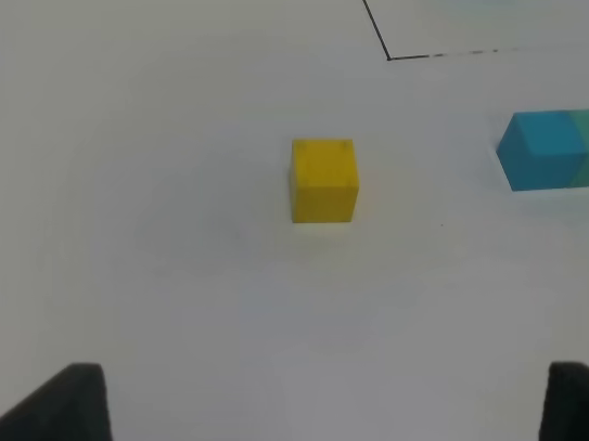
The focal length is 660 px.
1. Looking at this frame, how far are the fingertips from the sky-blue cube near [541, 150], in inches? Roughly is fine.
roughly 14 inches
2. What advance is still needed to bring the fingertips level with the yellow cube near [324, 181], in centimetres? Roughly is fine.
roughly 29 centimetres
